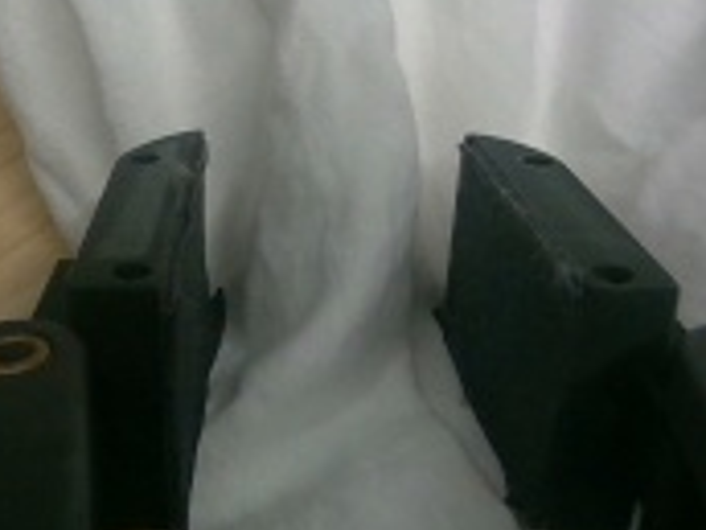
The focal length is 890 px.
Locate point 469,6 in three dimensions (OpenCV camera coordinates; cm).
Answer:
(1.8, -4.0, 13.6)

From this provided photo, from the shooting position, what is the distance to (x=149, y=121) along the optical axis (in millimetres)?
112

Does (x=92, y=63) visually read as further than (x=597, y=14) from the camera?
No

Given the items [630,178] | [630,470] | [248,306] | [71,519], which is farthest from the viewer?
[630,178]

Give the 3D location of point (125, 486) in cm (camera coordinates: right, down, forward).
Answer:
(-2.1, 2.0, 8.0)

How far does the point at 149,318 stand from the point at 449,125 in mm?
68

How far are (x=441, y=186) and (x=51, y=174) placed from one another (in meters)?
0.053

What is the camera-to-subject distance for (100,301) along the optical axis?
74mm

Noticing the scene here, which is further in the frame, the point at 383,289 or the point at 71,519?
the point at 383,289

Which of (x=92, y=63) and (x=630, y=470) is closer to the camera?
(x=630, y=470)

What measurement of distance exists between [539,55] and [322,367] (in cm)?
7.1

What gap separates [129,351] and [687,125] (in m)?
0.106

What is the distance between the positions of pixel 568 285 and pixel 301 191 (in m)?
0.034

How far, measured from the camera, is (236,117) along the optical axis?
0.110m

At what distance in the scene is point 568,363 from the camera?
79mm

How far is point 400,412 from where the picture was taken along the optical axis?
103 millimetres

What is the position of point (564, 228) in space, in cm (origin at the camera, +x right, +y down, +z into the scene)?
(1.9, -0.4, 8.5)

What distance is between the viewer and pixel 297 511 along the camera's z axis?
9.6 cm

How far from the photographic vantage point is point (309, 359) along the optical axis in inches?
3.93

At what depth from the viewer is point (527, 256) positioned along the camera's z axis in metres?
0.086

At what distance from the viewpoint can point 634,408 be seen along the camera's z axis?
0.080m

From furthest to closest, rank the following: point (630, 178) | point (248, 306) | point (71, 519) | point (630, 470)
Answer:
point (630, 178), point (248, 306), point (630, 470), point (71, 519)
